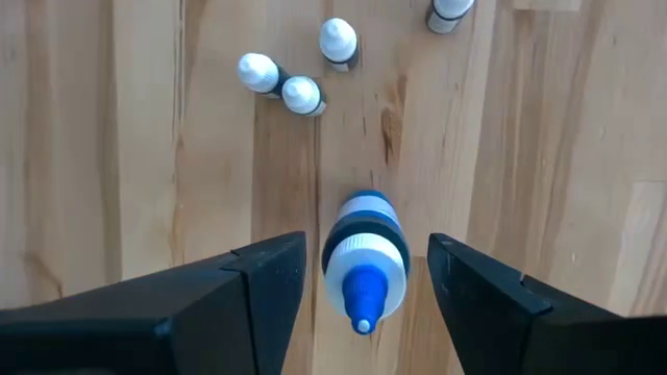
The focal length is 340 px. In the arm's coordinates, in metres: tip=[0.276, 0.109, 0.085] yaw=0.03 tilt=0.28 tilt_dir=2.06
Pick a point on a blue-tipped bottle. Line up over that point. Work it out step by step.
Blue-tipped bottle: pixel (363, 259)
Spot straight below the gripper: (373, 245)
Offset right in the picture ~ -0.003 m
Offset up in the picture ~ -0.003 m
Picture right, in the arm's axes = (cos(yaw), sin(yaw)) = (cos(0.03), sin(0.03)) = (1.000, 0.030)
Picture up, in the arm's axes = (-sin(yaw), cos(yaw)) = (-0.030, 1.000)
Move = offset right * picture right + offset up * picture up = -0.003 * (1.000, 0.030) + (-0.003) * (-0.030, 1.000) = (-0.003, -0.003) m
Target = tip + move = (0.276, 0.109) + (-0.003, -0.003) = (0.273, 0.106) m
Length of the move = sqrt((-0.003)**2 + (-0.003)**2) = 0.004 m
Lined up already (within 0.02 m)? 0.004 < 0.02, so yes
